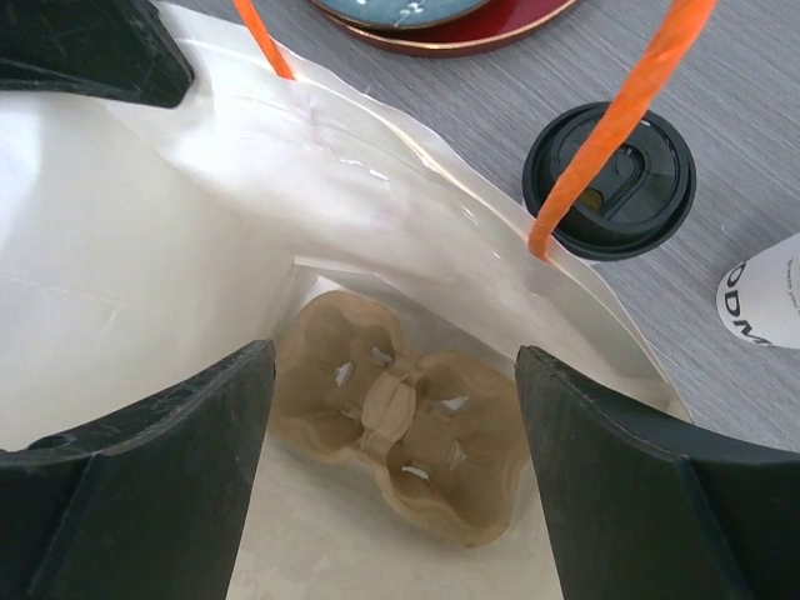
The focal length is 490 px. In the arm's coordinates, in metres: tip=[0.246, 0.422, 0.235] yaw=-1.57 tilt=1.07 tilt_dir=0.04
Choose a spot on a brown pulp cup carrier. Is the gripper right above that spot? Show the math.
Brown pulp cup carrier: pixel (434, 419)
Where the gripper would land: (413, 377)
Offset right in the image ≈ 0.012 m
Offset up in the image ≈ -0.026 m
Image right, in the arm's axes = (cos(yaw), sin(yaw)) = (cos(-1.57), sin(-1.57)) = (0.001, -1.000)
Image up, in the arm's axes = (-sin(yaw), cos(yaw)) = (1.000, 0.001)
Move = offset right × image right + offset up × image up = 0.012 × (0.001, -1.000) + (-0.026) × (1.000, 0.001) = (-0.026, -0.012) m
New position = tip + move = (0.246, 0.422) + (-0.026, -0.012) = (0.220, 0.410) m
Length of the move = √((-0.026)² + (-0.012)²) = 0.029 m
Lined up (within 0.02 m)? 0.029 ≥ 0.02, so no
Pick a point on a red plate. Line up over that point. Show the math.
Red plate: pixel (501, 21)
Where the gripper would land: (413, 377)
Offset right in the image ≈ 0.065 m
Offset up in the image ≈ 0.273 m
Image right, in the arm's axes = (cos(yaw), sin(yaw)) = (cos(-1.57), sin(-1.57)) = (0.001, -1.000)
Image up, in the arm's axes = (-sin(yaw), cos(yaw)) = (1.000, 0.001)
Move = offset right × image right + offset up × image up = 0.065 × (0.001, -1.000) + 0.273 × (1.000, 0.001) = (0.273, -0.065) m
New position = tip + move = (0.246, 0.422) + (0.273, -0.065) = (0.519, 0.357) m
Length of the move = √(0.273² + (-0.065)²) = 0.281 m
Already lined up (within 0.02 m)? 0.281 ≥ 0.02, so no
